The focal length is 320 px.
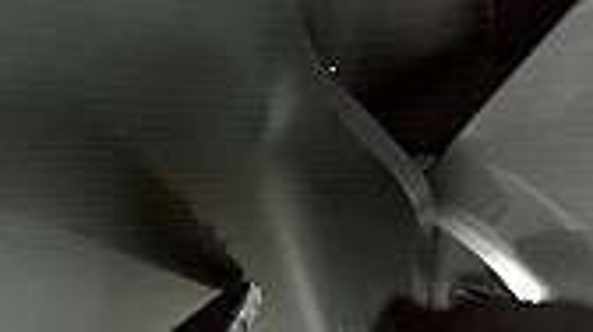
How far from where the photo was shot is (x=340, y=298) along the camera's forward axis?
15.3cm

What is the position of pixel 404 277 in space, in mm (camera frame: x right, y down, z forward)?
(45, 41, 127)

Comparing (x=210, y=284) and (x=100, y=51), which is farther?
(x=210, y=284)

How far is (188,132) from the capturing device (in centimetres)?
10.4

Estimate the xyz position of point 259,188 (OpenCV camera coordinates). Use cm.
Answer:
(-1.3, 0.6, 12.5)

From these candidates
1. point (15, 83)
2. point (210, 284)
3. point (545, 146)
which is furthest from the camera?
point (210, 284)

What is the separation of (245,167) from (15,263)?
7.2 cm

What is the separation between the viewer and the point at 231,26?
0.105m

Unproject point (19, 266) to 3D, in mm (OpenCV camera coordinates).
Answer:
(-75, 25, 86)

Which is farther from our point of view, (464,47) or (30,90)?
(464,47)

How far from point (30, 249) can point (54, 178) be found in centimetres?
2.1

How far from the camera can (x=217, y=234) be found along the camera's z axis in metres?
0.120

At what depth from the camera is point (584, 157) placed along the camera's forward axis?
0.309ft

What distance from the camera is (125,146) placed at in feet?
0.309

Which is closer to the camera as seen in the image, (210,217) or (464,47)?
(210,217)

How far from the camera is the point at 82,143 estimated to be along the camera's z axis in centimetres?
8.8

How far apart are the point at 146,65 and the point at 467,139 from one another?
0.106m

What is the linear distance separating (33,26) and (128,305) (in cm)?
8.6

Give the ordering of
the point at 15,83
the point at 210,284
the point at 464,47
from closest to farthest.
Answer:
the point at 15,83
the point at 210,284
the point at 464,47

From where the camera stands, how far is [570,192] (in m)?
0.099

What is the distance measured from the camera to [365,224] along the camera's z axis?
0.125 m

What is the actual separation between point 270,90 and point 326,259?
0.077 meters

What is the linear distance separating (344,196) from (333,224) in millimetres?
15
